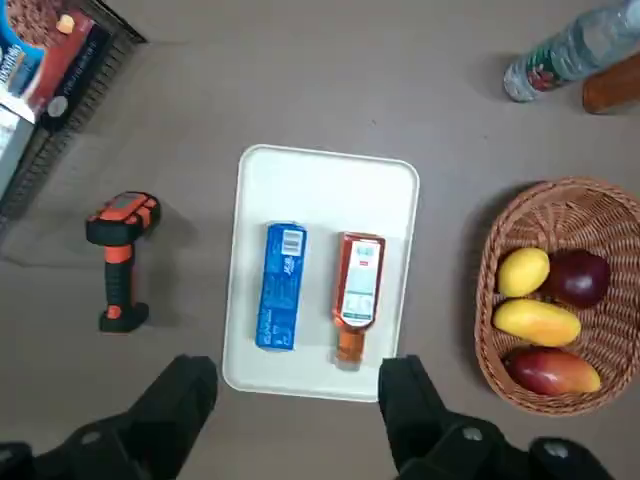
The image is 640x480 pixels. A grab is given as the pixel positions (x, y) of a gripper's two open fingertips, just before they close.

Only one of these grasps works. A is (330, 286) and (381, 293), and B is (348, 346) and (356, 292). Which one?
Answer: A

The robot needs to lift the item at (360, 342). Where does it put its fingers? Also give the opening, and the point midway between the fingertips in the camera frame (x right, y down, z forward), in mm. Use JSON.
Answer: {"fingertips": [[327, 299], [380, 305]], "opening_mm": 79, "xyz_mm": [45, 86, 567]}

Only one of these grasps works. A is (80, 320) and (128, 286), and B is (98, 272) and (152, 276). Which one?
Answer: B

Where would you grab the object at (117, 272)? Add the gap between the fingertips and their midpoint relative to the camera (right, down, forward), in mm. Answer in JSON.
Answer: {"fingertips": [[98, 261], [150, 250]], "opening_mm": 71, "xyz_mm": [-264, 15, 513]}

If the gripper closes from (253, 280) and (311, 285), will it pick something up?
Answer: Yes

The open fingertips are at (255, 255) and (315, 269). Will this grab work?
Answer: Yes

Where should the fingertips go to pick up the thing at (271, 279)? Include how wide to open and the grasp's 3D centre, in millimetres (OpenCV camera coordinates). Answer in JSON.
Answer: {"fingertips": [[257, 280], [308, 286]], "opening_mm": 74, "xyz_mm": [-59, 57, 564]}

